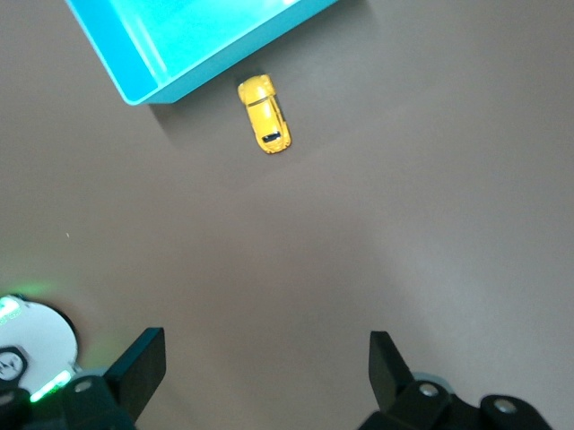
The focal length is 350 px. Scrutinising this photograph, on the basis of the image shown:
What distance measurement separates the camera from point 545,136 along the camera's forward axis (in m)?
0.468

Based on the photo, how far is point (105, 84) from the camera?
51.8 centimetres

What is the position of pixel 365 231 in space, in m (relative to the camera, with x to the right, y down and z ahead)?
(0.114, 0.019, 0.526)

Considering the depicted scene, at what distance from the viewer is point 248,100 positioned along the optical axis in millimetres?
470

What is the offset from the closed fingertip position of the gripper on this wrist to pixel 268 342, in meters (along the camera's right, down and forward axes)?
(-0.026, 0.147, 0.423)

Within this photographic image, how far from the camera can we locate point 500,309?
530 millimetres

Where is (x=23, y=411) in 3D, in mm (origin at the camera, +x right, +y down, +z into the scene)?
(-76, 55, 99)

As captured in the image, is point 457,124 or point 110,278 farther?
point 110,278

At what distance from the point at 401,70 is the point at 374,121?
0.075 metres

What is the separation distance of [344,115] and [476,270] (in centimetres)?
30.4

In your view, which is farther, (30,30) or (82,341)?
(82,341)

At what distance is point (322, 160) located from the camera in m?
0.509

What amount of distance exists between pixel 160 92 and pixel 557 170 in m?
0.536

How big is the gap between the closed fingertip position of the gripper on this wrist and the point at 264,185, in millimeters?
381

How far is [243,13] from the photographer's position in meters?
0.477

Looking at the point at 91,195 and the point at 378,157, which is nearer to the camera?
the point at 378,157

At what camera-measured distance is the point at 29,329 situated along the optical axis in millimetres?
569

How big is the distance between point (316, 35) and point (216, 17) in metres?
0.142

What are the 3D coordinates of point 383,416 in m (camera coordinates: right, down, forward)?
(0.024, 0.050, 0.088)

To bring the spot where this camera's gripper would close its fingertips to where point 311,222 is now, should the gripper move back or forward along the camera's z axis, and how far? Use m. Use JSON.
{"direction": "forward", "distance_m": 0.367}

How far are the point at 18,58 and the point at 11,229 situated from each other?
0.915 feet

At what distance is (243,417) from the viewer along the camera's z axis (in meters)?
0.628

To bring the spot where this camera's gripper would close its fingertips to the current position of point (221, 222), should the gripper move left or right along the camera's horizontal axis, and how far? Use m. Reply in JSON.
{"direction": "left", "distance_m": 0.096}

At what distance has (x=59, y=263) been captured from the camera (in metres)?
0.596

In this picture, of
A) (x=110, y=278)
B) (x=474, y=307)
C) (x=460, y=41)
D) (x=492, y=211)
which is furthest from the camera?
(x=110, y=278)

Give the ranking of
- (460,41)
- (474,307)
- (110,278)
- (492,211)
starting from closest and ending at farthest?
(460,41) → (492,211) → (474,307) → (110,278)

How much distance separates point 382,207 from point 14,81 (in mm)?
593
